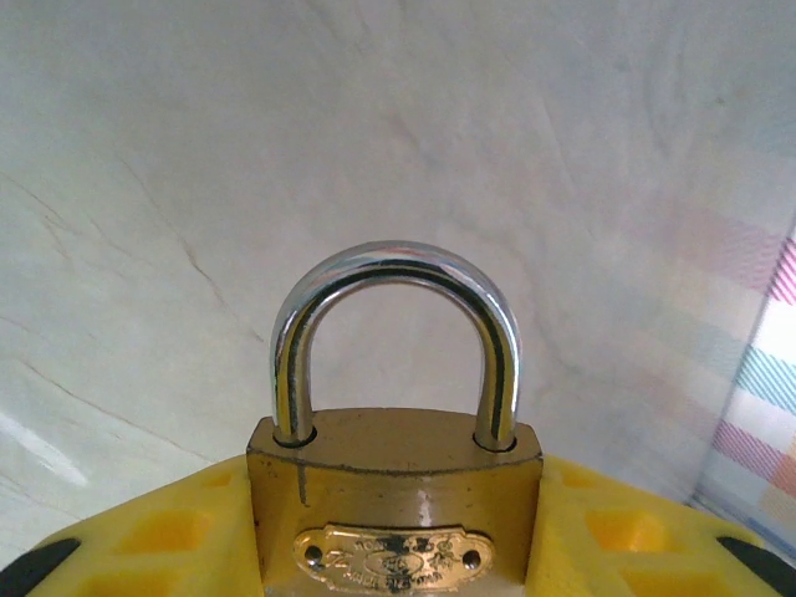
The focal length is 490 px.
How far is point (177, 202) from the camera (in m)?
0.139
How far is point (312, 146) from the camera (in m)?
0.155
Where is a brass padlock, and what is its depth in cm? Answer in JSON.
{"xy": [377, 500], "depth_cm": 7.3}
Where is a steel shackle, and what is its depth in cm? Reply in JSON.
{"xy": [388, 261], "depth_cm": 7.3}
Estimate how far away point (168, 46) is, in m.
0.121
